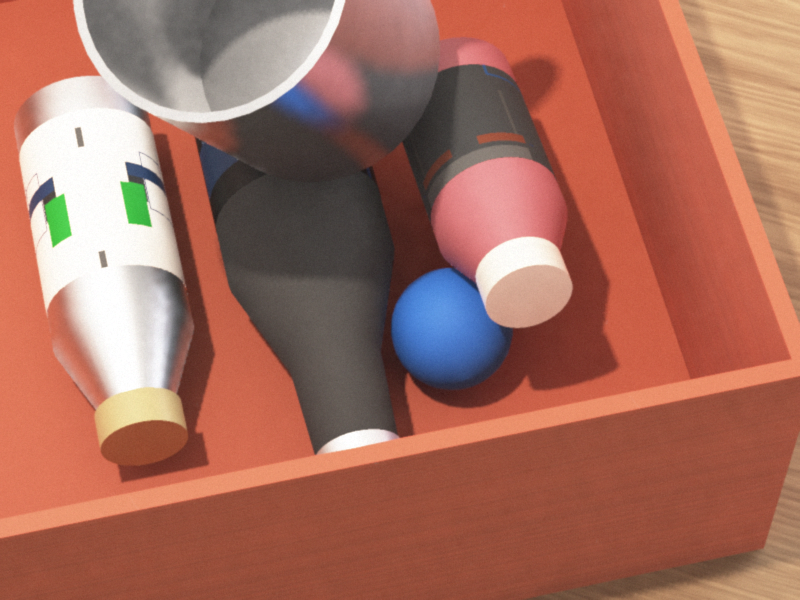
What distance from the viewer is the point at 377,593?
0.760m

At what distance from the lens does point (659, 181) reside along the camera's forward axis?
822mm

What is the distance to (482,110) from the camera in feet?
2.643

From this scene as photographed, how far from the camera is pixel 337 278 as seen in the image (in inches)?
31.23

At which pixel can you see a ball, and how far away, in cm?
[447, 332], 79.7 cm

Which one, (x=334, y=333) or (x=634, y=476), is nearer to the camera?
(x=634, y=476)

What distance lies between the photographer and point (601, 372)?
83.4 centimetres

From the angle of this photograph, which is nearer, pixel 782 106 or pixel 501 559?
pixel 501 559

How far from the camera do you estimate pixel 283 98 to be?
27.49 inches

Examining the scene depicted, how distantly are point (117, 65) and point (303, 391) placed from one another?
13.3 cm

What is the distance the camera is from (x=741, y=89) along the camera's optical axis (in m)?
0.905

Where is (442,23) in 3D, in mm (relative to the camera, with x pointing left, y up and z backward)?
(-17, 109, -918)

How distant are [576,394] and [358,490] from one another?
6.11 inches

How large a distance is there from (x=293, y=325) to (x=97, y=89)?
0.398 feet

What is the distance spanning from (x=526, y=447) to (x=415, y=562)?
0.235ft

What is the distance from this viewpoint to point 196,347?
0.839 meters

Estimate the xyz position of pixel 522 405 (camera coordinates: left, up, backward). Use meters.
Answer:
(-0.043, -0.037, -0.827)
